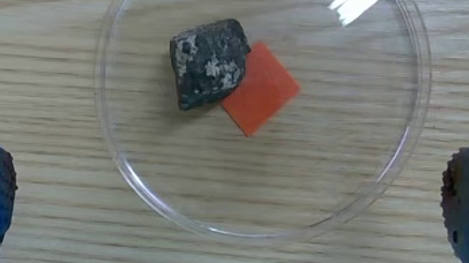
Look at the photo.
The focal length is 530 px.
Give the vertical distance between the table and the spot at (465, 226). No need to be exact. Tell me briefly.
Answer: The spot at (465, 226) is 6 centimeters above the table.
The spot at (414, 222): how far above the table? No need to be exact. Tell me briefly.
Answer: Measured up from the table, the spot at (414, 222) is at 0 centimeters.
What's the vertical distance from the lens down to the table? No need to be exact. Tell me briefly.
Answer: The camera is 16 centimeters above the table.
